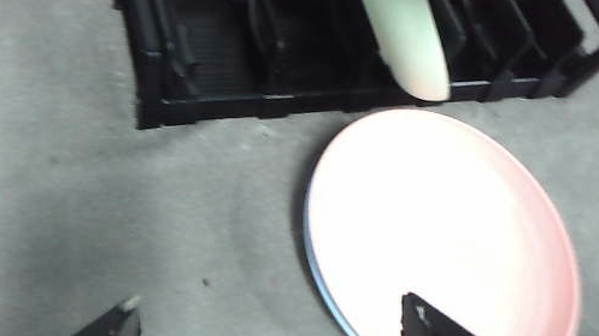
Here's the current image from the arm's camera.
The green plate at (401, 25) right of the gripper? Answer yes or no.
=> Yes
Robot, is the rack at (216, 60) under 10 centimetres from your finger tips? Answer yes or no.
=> No
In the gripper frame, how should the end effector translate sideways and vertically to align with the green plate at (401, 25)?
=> Right 2.9 inches, up 1.7 inches
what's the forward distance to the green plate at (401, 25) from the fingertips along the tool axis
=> 8.7 inches
